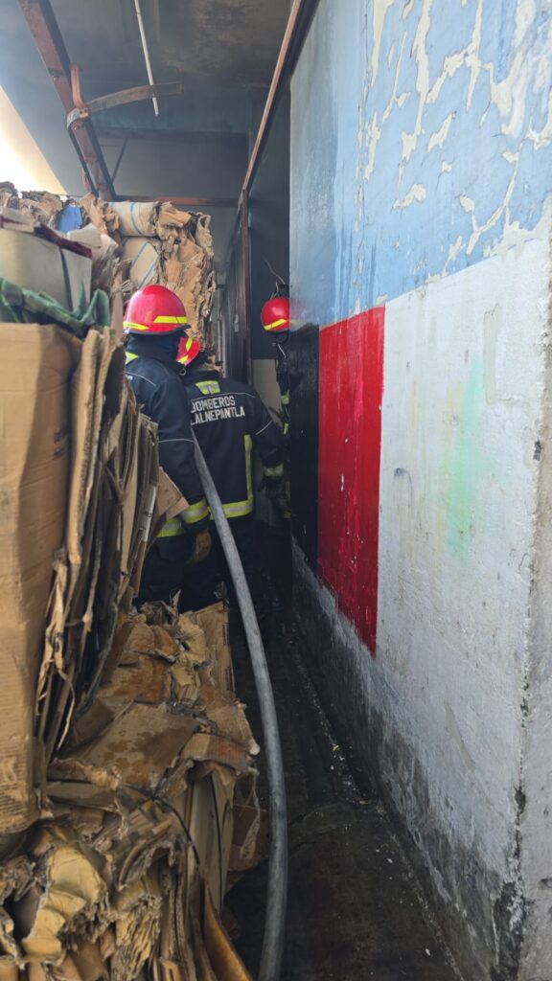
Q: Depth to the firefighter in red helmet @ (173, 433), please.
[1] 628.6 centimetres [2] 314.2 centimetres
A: [2]
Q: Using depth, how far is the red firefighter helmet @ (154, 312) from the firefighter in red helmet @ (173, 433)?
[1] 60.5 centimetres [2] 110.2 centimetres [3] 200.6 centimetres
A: [1]
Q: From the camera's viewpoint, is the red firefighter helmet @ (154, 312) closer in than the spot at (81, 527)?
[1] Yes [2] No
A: [2]
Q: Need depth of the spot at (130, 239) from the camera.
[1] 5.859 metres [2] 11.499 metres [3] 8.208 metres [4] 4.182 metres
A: [4]
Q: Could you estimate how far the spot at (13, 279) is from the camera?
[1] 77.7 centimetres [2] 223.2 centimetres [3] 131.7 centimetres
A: [3]
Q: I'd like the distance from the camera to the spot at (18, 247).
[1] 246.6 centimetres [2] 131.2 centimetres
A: [2]
